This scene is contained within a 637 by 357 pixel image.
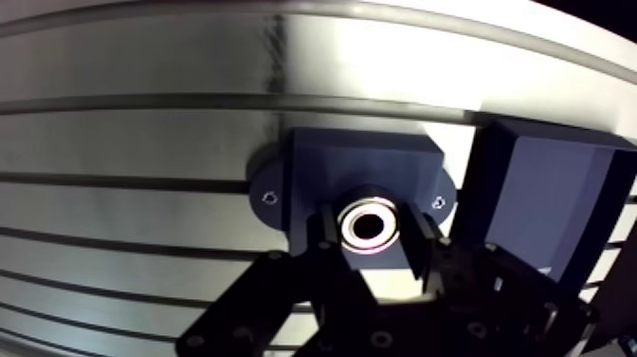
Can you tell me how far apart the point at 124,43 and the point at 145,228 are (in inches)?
4.52

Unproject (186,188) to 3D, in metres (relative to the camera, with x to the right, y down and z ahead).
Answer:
(-0.069, 0.004, 0.205)

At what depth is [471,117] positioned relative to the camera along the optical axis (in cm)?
19.3

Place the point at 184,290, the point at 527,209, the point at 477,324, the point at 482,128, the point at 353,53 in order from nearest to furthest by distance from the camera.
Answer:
the point at 477,324
the point at 353,53
the point at 482,128
the point at 527,209
the point at 184,290

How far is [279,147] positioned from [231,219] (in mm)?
55

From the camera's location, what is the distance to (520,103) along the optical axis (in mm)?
182

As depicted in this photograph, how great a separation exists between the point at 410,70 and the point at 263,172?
3.67 inches

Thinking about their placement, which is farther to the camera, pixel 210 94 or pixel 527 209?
pixel 527 209

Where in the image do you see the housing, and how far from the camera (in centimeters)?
[351,161], 17.1 centimeters

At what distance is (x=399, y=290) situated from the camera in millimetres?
248

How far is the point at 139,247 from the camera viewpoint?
22.7 cm

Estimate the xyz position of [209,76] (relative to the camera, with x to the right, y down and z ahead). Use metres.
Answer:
(-0.047, -0.053, 0.172)

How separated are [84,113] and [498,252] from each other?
21.7 centimetres

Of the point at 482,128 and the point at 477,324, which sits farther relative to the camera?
the point at 482,128

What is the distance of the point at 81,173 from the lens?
19.4 cm

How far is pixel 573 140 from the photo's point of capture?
0.166 metres

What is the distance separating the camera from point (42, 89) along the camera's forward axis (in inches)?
6.59

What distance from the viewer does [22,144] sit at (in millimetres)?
182
